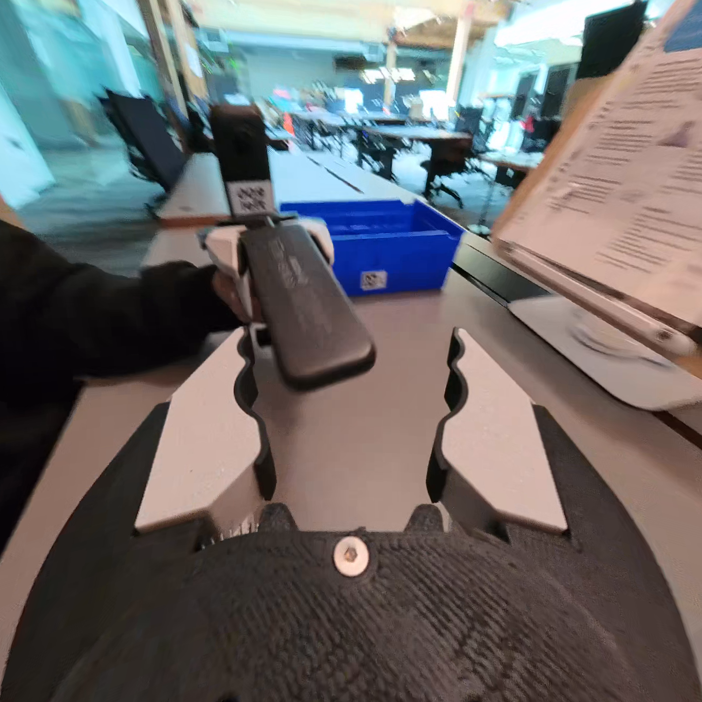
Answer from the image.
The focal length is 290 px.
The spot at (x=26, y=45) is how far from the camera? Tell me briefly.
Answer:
3.390 m or so.
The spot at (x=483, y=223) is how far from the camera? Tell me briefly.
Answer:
3.115 m or so.
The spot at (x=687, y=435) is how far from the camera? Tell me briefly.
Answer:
0.297 m or so.
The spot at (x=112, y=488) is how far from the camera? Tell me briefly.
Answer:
0.064 m or so.
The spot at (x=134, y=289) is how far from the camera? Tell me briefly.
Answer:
0.321 m or so.
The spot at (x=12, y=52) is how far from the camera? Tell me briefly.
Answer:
3.388 m or so.
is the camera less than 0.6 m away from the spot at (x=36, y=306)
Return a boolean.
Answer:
true
